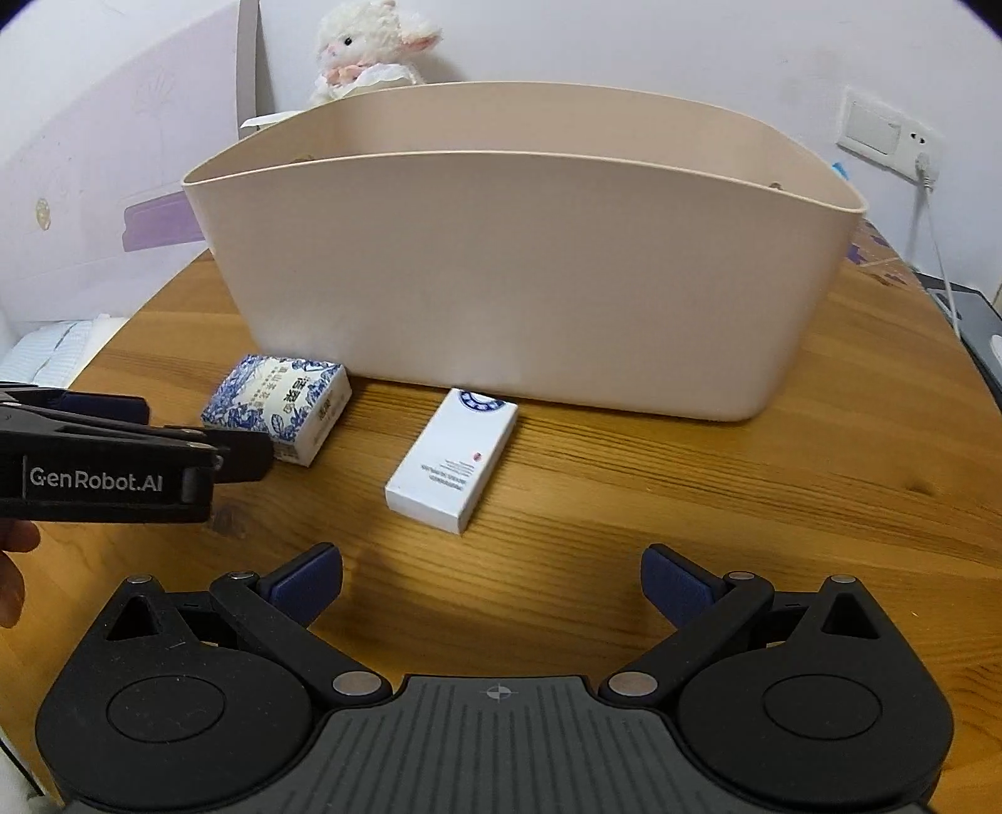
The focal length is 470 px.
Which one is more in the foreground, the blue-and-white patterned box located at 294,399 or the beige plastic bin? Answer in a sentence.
In the depth comparison of the blue-and-white patterned box located at 294,399 and the beige plastic bin, the closer one is the beige plastic bin.
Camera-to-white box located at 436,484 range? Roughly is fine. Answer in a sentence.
In this image, the depth of the white box located at 436,484 is roughly 7 inches.
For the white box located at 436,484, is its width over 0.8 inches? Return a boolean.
true
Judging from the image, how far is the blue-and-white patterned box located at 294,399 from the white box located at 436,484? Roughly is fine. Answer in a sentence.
Measured in 3D, the distance from the blue-and-white patterned box located at 294,399 to the white box located at 436,484 is 3 inches.
